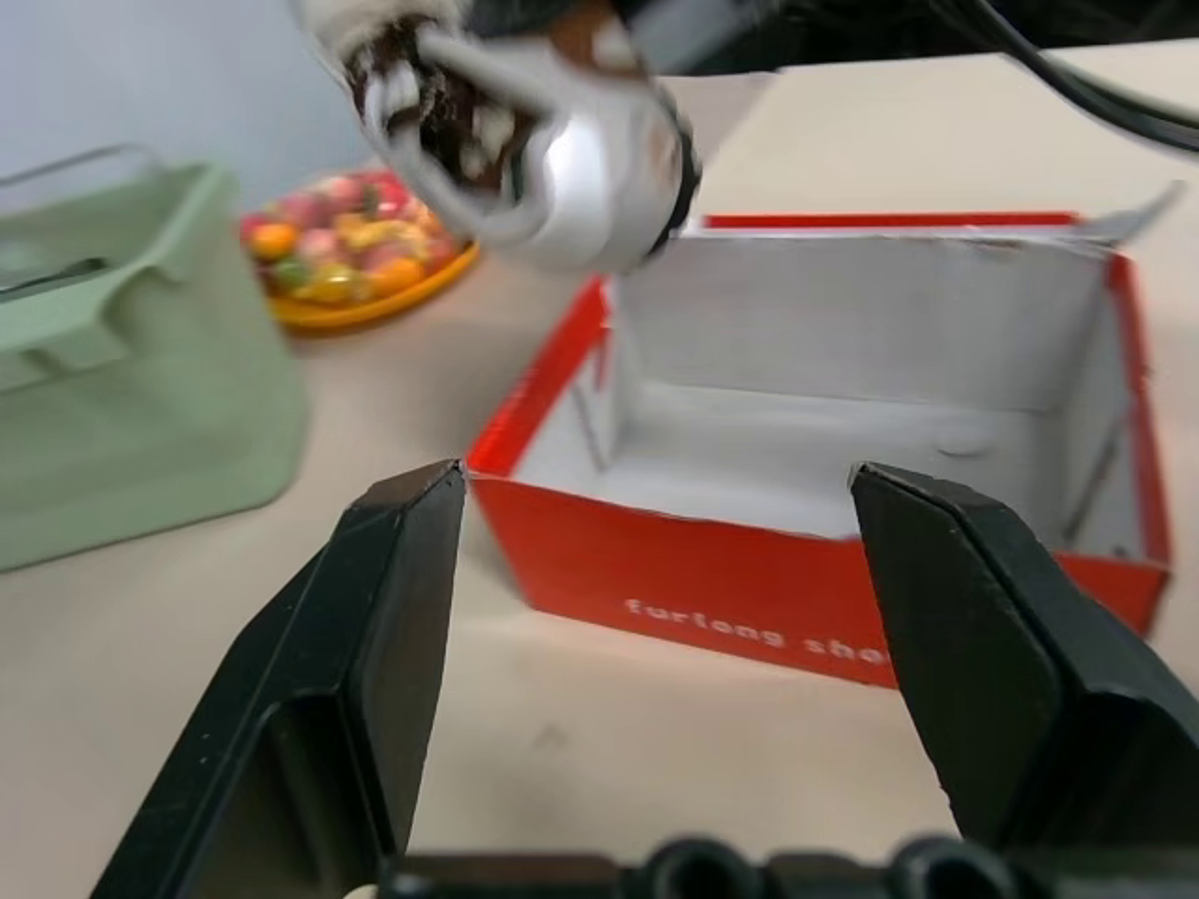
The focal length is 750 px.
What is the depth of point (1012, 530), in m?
0.07
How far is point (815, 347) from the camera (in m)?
0.32
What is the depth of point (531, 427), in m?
0.28
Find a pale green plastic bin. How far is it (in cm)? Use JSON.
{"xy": [132, 358], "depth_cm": 31.1}
